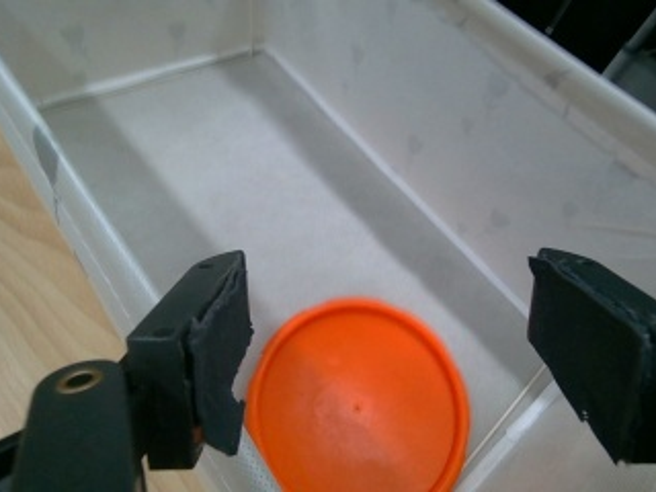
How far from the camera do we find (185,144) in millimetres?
415

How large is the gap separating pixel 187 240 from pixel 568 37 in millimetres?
1992

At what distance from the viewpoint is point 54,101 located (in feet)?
1.35

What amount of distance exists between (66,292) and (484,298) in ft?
1.06

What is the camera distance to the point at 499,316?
368mm

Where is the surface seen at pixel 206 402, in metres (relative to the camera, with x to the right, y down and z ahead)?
(-0.019, 0.025, 0.073)

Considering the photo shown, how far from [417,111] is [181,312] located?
34.5 centimetres

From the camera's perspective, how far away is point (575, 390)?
0.270 feet

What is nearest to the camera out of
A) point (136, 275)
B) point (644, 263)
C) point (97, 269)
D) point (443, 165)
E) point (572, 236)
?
point (136, 275)

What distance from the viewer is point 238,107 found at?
45.1 cm

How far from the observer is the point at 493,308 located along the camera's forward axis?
371mm

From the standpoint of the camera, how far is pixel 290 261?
366 millimetres

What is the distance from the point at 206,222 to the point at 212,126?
4.41 inches

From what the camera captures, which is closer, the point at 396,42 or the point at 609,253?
the point at 609,253

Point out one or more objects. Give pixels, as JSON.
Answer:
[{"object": "orange disc", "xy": [355, 394]}]

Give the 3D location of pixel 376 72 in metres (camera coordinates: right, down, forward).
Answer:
(0.044, -0.154, 0.395)

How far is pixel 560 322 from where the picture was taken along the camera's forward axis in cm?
8.6

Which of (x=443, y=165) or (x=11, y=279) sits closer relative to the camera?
(x=11, y=279)
